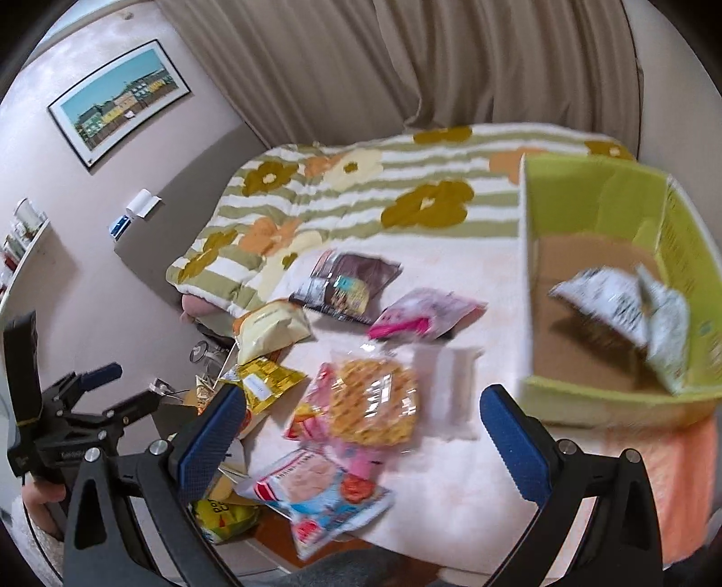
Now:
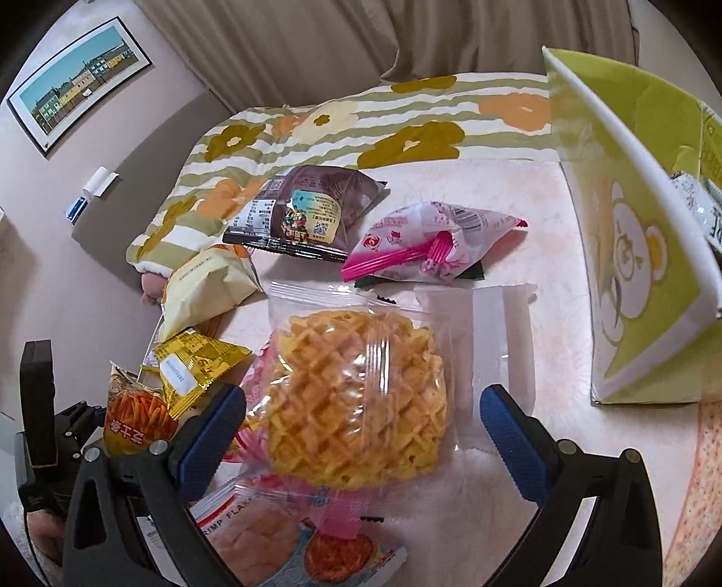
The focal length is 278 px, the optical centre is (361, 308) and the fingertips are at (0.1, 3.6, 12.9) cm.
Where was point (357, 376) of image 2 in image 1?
[373, 391]
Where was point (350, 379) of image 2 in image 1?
[370, 392]
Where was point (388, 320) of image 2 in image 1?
[390, 365]
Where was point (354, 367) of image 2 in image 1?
[372, 387]
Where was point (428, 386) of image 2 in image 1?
[407, 398]
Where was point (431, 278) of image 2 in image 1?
[419, 339]
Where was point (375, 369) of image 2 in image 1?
[382, 388]
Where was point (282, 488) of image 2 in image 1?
[332, 446]
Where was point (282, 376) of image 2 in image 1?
[340, 389]
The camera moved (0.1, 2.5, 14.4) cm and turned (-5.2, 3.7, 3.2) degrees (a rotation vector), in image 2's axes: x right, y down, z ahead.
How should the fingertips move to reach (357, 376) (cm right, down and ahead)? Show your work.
Match in image 1: (373, 391)
Lens distortion: too large to triangulate
Estimated depth ≈ 11.0 cm
Right of the camera = (x − centre x) × depth / focal length = (357 − 361) × 11.0 / 278 = -0.2 cm
Down from the camera = (y − centre y) × depth / focal length = (376 − 308) × 11.0 / 278 = 2.7 cm
From the fingertips = (right, down, depth) − fingertips = (-0.2, 2.7, 11.0) − (0.1, 3.6, 12.9) = (-0.3, -0.9, -1.9) cm
Would closing now pinch that exact spot? maybe
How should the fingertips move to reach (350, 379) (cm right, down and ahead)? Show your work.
Match in image 1: (370, 392)
Lens distortion: too large to triangulate
Estimated depth ≈ 11.0 cm
Right of the camera = (x − centre x) × depth / focal length = (350 − 361) × 11.0 / 278 = -0.4 cm
Down from the camera = (y − centre y) × depth / focal length = (379 − 308) × 11.0 / 278 = 2.8 cm
From the fingertips = (right, down, depth) − fingertips = (-0.4, 2.8, 11.0) − (0.1, 3.6, 12.9) = (-0.5, -0.8, -1.9) cm
Would closing now pinch that exact spot? maybe
